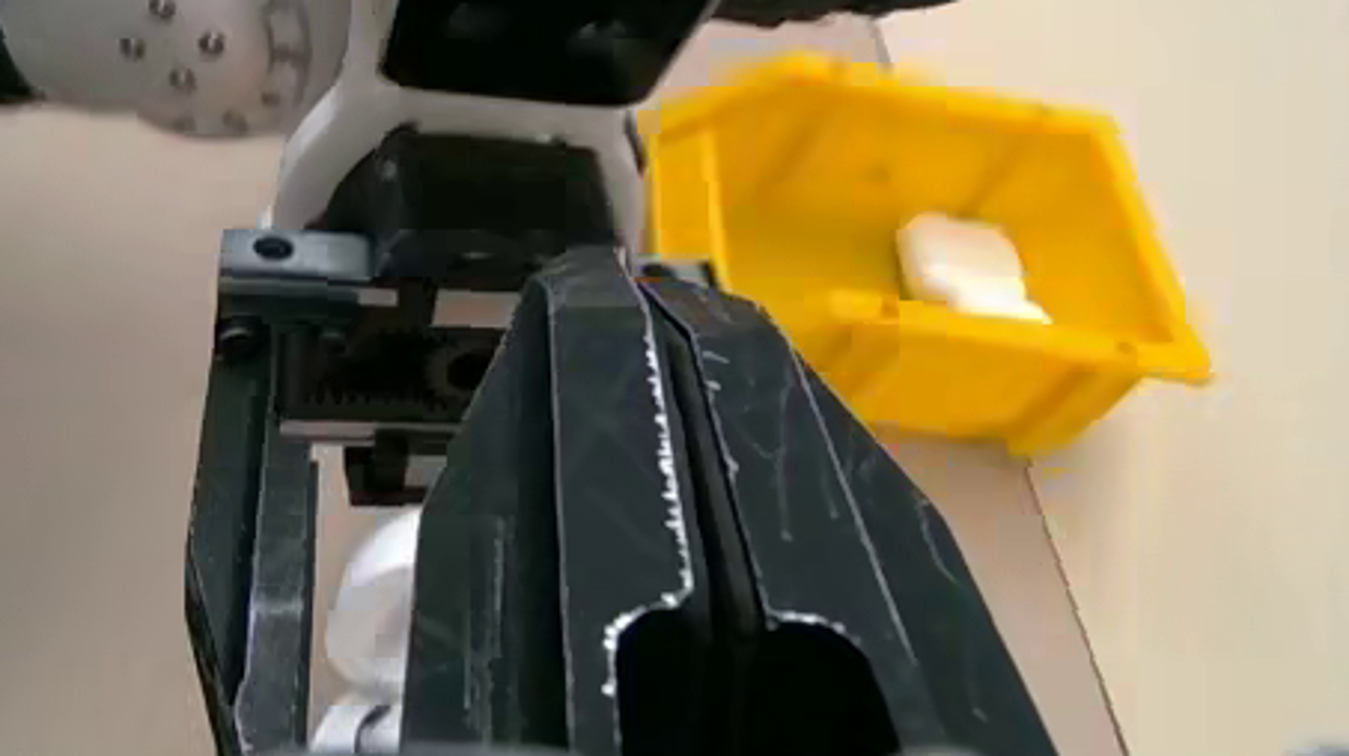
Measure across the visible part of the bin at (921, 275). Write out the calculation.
Real size ≈ 12.0 cm
Endpoints: (891, 423), (960, 94)
Apparent size = √((960 − 891)² + (423 − 94)²) = 336 px
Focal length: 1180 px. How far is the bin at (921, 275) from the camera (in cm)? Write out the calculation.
Depth = focal length × real size / apparent size = 1180 × 12.0 / 336 = 42.1 cm
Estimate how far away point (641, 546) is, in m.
0.061
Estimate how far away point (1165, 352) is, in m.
0.379
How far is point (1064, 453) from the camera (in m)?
0.434
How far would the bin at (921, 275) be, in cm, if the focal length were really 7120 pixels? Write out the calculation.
Depth = focal length × real size / apparent size = 7120 × 12.0 / 336 = 254.3 cm
